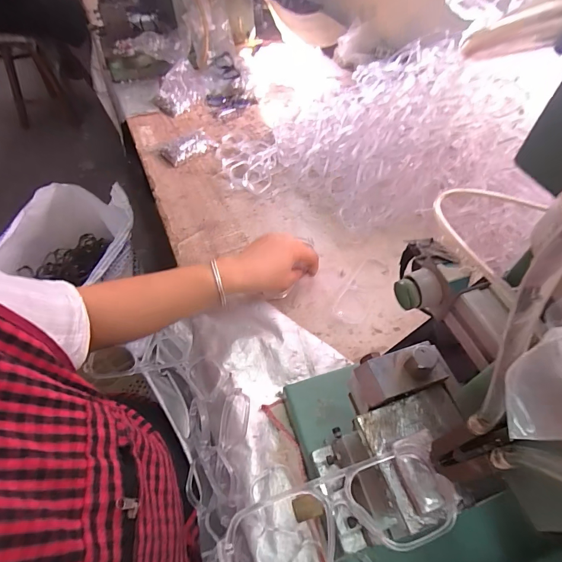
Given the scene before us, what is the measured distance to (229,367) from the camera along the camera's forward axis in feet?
1.50

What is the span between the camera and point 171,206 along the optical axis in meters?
0.68

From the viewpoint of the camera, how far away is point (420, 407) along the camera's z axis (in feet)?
0.82

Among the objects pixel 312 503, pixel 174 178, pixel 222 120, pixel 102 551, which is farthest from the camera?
pixel 222 120

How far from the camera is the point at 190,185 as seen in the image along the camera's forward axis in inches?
27.85

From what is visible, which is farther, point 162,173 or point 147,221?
point 147,221

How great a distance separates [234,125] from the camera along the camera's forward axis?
0.83m

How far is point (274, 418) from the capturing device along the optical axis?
42.0cm

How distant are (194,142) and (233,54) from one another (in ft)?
1.36

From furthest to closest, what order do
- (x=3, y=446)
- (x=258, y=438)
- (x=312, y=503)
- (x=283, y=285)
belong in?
(x=283, y=285) > (x=258, y=438) > (x=312, y=503) > (x=3, y=446)

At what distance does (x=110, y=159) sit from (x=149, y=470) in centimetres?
215.3

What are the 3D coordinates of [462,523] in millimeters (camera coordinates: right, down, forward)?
(180, 241, 338)

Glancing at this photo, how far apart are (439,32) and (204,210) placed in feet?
2.15

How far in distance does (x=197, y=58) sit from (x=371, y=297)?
842 millimetres

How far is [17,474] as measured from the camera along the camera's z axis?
0.20 m

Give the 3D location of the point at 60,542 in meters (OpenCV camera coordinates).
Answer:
(-0.130, 0.154, 0.201)

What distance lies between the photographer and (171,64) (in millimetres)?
903

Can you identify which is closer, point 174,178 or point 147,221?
point 174,178

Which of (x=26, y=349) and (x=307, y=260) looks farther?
(x=307, y=260)

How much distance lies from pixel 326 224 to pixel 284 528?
469 millimetres

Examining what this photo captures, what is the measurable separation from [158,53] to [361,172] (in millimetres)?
682

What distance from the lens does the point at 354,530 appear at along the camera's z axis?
1.004ft

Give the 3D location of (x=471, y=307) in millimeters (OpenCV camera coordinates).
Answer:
(105, 15, 189)
